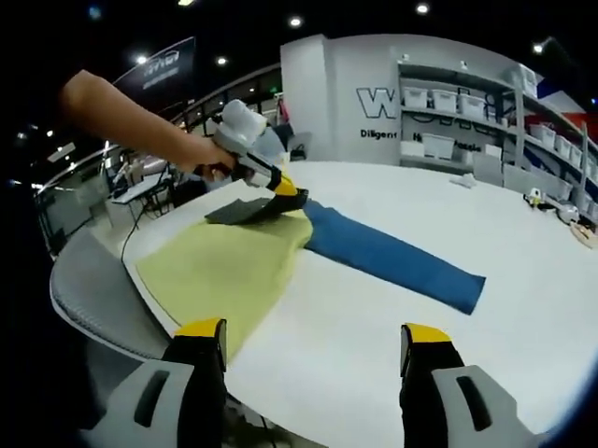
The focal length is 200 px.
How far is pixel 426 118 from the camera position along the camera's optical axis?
1918mm

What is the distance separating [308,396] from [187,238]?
0.44 metres

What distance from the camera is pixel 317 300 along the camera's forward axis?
24.7 cm

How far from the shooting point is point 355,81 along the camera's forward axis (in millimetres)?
2106

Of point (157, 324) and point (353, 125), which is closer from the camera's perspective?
point (157, 324)

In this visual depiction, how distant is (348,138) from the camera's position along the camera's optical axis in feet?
8.42

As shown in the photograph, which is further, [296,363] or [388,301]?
[388,301]

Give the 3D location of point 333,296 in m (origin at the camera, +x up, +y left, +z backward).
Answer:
(-0.082, -0.030, -0.250)

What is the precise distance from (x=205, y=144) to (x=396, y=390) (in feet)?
1.29

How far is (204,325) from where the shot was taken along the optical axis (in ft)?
0.29

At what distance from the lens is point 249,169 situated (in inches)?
11.62

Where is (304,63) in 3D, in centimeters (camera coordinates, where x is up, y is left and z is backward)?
(239.9, 8.2, -202.6)

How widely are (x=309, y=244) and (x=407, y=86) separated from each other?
2741 millimetres

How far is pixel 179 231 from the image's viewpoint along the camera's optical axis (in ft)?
1.54

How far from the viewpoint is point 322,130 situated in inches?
95.95

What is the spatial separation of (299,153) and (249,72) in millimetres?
2564

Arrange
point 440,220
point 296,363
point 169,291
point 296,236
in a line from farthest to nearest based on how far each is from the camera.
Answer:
1. point 440,220
2. point 296,236
3. point 169,291
4. point 296,363
